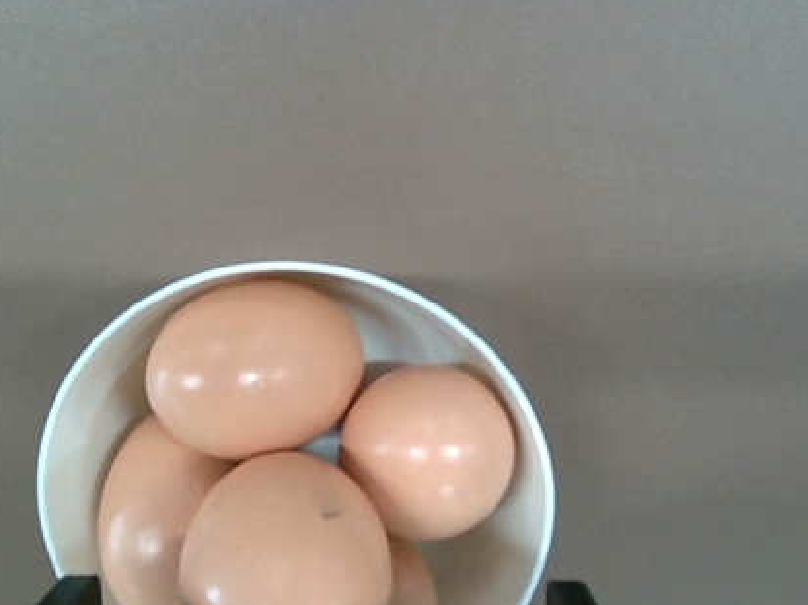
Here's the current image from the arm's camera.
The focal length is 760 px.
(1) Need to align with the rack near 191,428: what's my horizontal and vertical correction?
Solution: not in view
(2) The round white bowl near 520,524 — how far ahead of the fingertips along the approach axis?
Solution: 1.1 in
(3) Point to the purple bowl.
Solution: not in this picture
